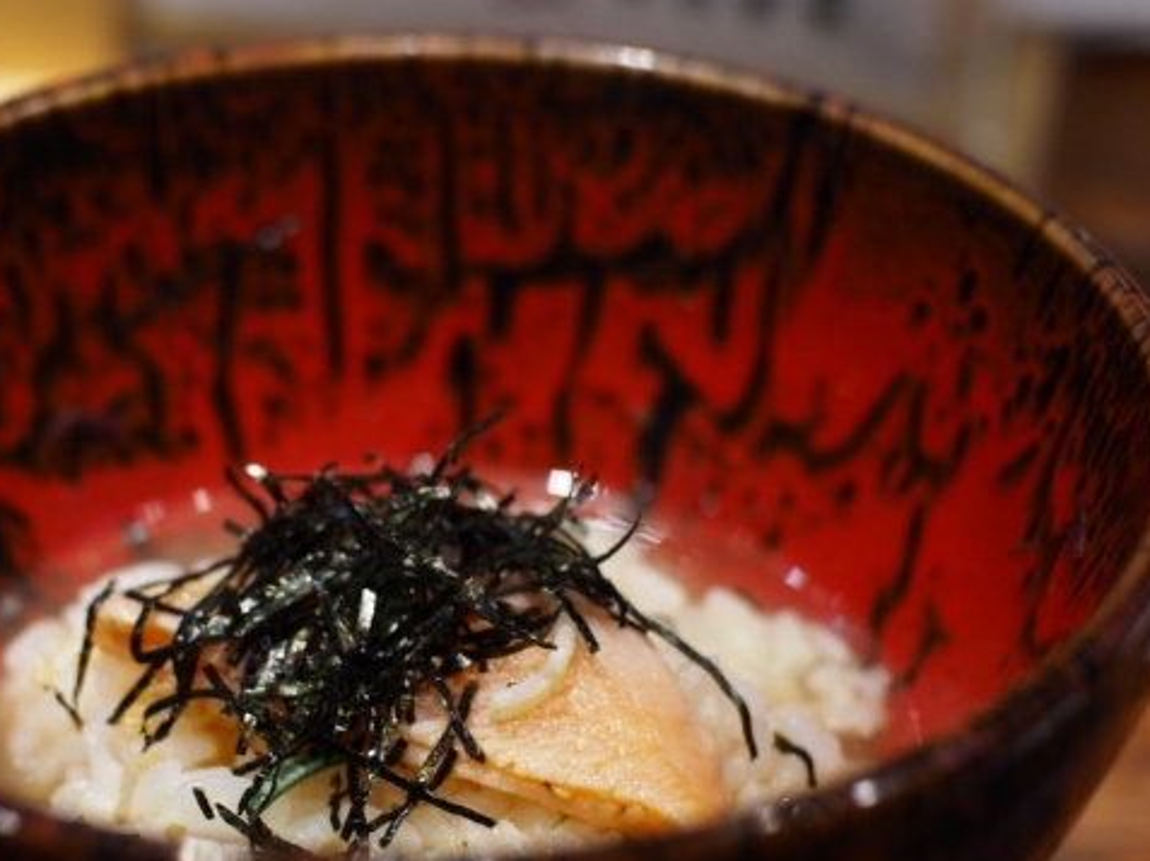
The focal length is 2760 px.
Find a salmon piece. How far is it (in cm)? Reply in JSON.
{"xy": [546, 722], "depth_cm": 21.8}
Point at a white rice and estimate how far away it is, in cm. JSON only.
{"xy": [194, 758], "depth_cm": 22.6}
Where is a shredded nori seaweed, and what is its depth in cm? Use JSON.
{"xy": [367, 630], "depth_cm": 22.8}
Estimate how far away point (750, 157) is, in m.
0.259
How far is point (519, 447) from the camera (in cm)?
28.3
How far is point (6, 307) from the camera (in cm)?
26.3
